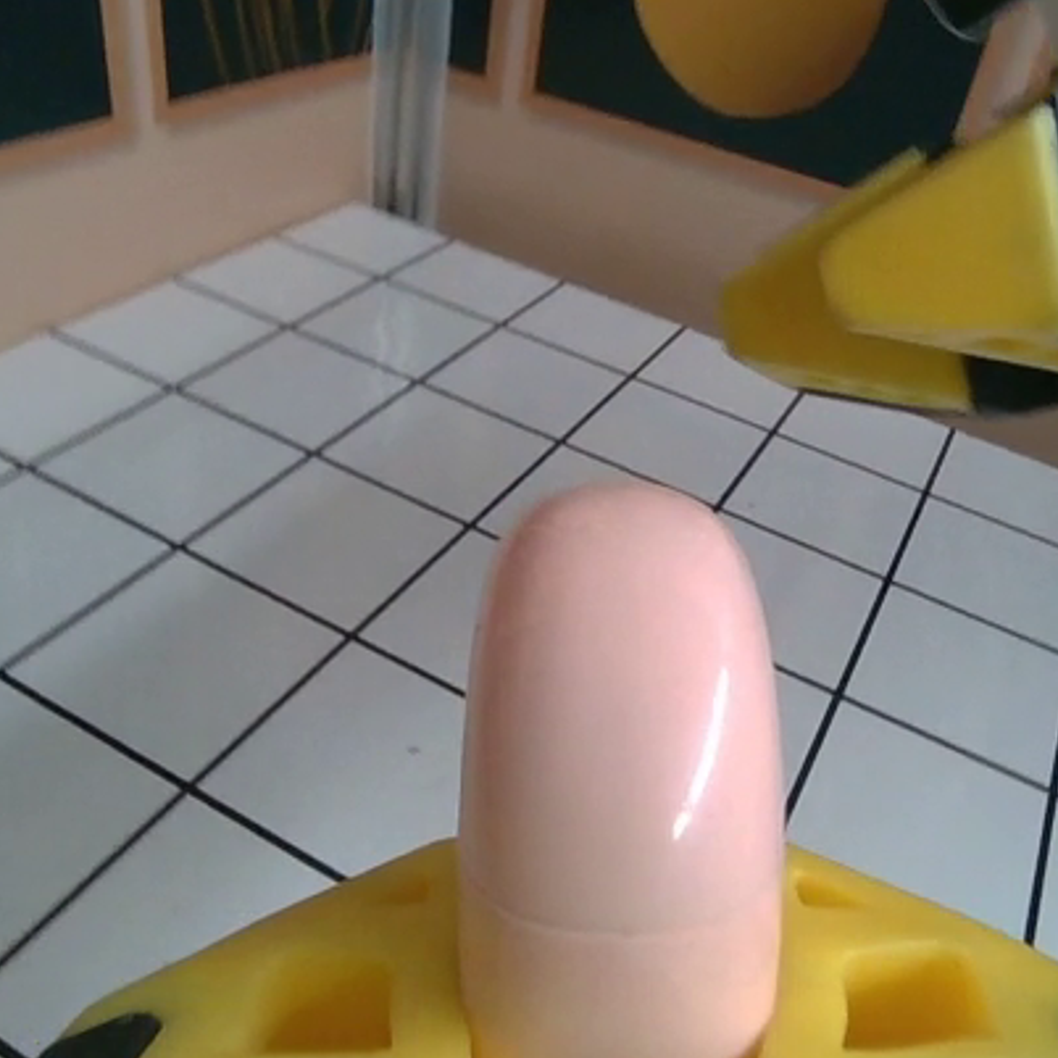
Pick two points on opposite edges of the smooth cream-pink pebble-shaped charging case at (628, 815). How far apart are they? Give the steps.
Real span: about 1.9 cm
Edge pixels: (461, 815), (780, 815)
Span in the image = 780 - 461 = 319 px
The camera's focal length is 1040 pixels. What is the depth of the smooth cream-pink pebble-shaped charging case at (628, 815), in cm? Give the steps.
Distance = focal length * real span / span in the image = 1040 * 1.9 / 319 = 6.2 cm
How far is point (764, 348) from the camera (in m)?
0.217
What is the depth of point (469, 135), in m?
0.834
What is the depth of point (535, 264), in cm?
86.1
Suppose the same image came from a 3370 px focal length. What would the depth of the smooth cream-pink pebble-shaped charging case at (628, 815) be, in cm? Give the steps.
Distance = focal length * real span / span in the image = 3370 * 1.9 / 319 = 20.1 cm
